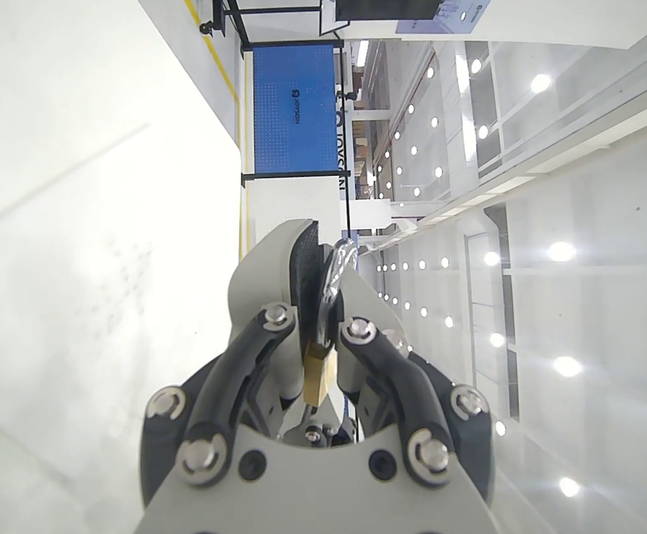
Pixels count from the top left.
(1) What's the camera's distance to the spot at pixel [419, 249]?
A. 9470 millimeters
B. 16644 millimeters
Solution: A
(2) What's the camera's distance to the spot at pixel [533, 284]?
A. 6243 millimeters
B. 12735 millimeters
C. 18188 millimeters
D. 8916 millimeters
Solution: A
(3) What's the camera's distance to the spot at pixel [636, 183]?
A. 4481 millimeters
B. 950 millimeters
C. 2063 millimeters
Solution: A
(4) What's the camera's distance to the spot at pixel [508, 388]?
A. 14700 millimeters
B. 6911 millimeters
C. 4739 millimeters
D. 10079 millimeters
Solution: B
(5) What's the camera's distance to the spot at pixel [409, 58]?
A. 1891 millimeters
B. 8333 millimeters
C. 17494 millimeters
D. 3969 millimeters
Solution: B
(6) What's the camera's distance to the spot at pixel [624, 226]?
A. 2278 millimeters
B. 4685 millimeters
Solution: B
